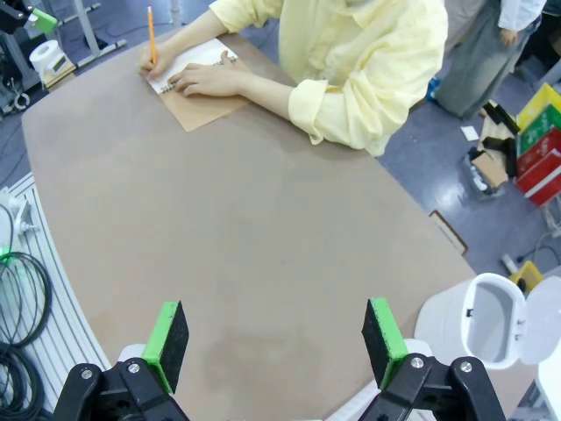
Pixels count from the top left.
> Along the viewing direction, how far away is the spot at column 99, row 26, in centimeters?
214.0 centimeters
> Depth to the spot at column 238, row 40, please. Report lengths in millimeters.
721 millimeters
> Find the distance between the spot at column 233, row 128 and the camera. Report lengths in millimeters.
599 millimeters
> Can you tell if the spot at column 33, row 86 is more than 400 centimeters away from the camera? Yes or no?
no
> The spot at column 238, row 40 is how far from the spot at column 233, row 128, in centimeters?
30.5 centimeters
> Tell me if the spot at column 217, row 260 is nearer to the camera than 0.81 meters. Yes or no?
yes
